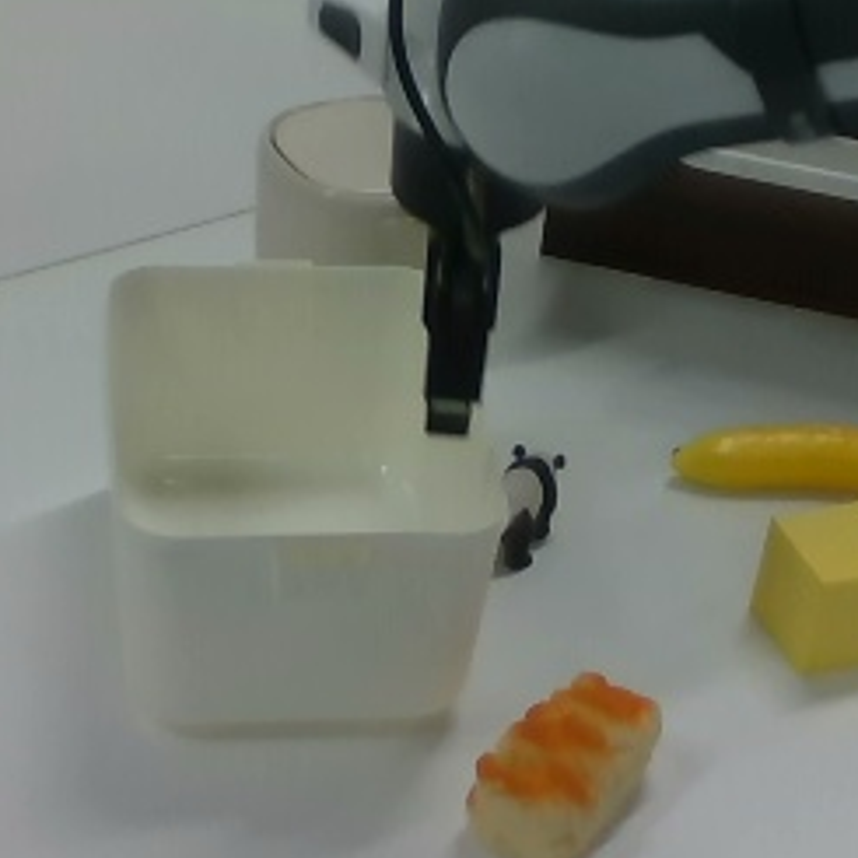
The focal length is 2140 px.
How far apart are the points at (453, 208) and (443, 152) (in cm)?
2.9
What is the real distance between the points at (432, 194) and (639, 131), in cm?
21.1
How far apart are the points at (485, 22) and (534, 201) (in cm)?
20.8
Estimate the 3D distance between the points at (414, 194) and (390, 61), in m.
0.066
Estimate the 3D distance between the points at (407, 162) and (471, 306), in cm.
7.0
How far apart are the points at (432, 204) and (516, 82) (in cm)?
20.1
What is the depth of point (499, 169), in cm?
78.4
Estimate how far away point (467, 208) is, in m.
0.943
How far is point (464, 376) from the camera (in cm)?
97.9
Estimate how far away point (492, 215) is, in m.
0.947
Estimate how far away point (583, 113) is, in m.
0.747
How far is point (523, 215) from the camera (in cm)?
95.5
